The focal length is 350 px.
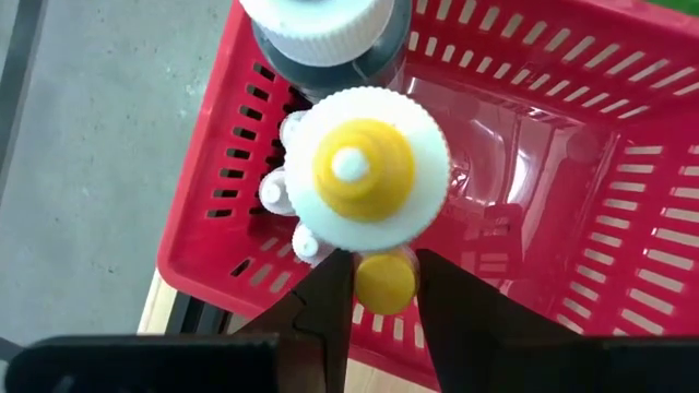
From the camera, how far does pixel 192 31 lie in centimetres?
99.2

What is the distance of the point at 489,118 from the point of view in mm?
146

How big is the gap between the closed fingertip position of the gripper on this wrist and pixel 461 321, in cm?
4.1

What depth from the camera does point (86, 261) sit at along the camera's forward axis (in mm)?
1068

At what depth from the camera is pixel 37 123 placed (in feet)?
3.489

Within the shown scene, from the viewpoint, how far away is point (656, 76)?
0.348 feet

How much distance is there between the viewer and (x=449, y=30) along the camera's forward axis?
12.0 centimetres

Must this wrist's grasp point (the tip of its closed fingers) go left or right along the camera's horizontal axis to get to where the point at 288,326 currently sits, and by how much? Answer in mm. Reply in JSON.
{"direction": "left", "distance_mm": 21}

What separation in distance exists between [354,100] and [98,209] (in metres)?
1.260

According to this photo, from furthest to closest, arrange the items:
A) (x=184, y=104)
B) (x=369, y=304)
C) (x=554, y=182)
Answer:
(x=184, y=104), (x=554, y=182), (x=369, y=304)

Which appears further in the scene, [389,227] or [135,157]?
[135,157]

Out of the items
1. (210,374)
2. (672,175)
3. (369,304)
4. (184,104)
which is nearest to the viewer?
(210,374)

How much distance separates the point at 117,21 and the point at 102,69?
0.146 meters

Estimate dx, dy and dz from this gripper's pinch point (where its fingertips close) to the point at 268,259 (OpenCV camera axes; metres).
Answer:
(-0.042, 0.003, 0.022)

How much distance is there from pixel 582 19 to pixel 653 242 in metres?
0.076

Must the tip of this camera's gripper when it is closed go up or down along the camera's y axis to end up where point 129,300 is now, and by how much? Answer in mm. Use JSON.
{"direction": "down", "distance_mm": 285}

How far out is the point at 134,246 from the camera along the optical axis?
1.047 m

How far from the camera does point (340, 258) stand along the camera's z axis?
0.097 metres

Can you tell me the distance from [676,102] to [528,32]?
55 mm

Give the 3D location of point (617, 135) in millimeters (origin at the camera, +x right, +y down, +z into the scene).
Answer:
(106, -26, 140)

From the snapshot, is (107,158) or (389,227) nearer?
(389,227)

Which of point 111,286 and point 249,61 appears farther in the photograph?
point 111,286

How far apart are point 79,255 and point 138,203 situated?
0.260 m

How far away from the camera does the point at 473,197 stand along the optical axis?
0.488ft

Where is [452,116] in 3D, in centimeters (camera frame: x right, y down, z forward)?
(4.2, -3.5, 14.7)

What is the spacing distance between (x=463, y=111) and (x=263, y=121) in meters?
0.081

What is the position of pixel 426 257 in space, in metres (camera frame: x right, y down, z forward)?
(0.021, 0.016, 0.099)
